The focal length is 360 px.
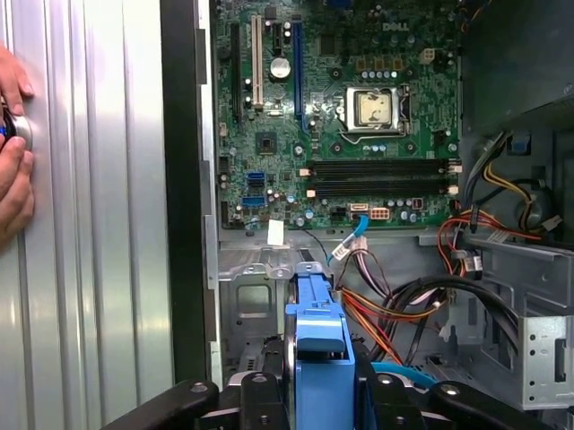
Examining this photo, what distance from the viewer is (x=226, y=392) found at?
0.364 ft

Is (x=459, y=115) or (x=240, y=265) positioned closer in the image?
(x=240, y=265)

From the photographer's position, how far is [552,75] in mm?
246

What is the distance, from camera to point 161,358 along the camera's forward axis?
37.9cm

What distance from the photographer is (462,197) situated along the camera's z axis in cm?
36.5

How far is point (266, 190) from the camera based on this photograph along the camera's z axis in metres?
0.356

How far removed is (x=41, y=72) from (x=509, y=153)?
0.496 meters

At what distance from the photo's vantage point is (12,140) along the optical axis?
33.7 cm

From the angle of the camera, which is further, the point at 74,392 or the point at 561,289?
the point at 74,392

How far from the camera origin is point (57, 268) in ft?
1.217

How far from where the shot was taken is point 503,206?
37.4 cm

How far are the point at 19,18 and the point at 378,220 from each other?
1.379ft

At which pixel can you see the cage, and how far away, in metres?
(256,295), 0.376 metres

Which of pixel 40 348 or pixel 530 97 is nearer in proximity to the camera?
pixel 530 97

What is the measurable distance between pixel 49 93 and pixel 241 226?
0.243 meters

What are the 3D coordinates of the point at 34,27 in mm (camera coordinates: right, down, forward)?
(-259, -197, 360)

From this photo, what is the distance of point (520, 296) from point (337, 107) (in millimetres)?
230

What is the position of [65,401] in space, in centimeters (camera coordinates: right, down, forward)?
(-23.8, 19.6, 37.6)
